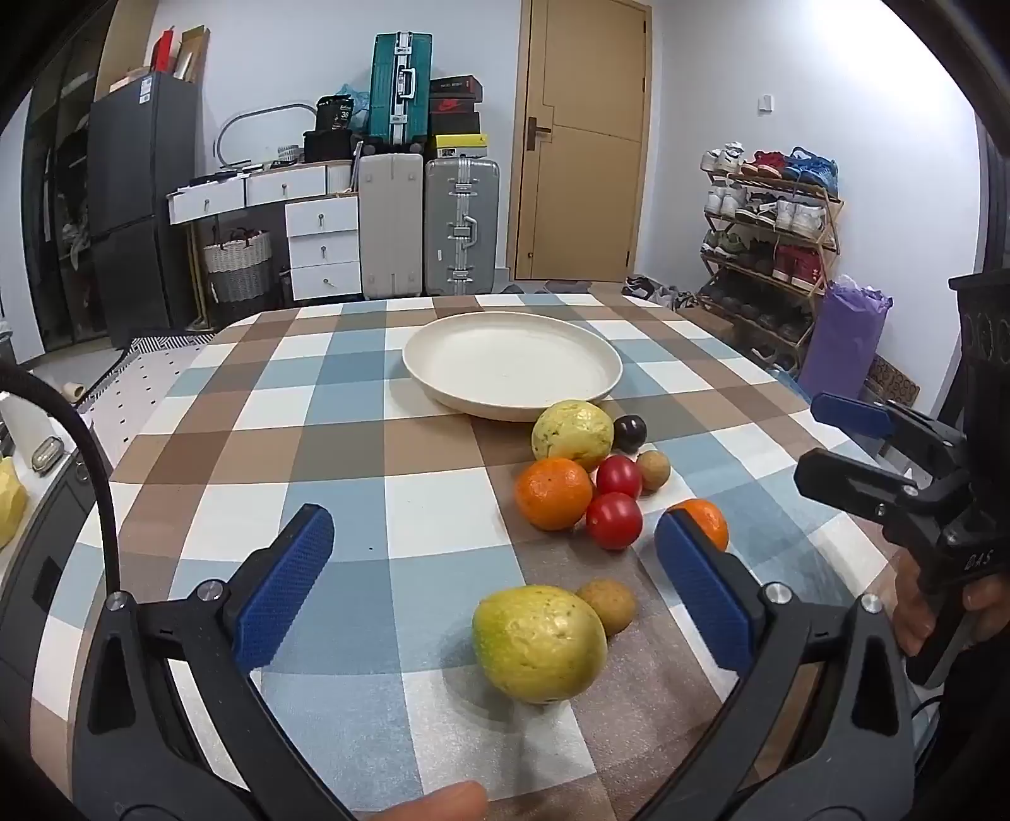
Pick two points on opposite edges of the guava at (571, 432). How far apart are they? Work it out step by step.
True size ~ 5.3 cm
Edge pixels: (535, 424), (612, 442)
Size in pixels = sqrt((612 - 535)**2 + (442 - 424)**2) = 79 px
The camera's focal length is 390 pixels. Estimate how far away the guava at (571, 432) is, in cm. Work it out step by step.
Depth = focal length * true size / size in pixels = 390 * 5.3 / 79 = 26.2 cm
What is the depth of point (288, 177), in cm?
147.5
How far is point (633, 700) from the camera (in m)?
0.13
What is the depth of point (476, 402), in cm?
30.2
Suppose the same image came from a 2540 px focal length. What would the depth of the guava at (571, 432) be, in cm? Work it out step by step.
Depth = focal length * true size / size in pixels = 2540 * 5.3 / 79 = 170.4 cm
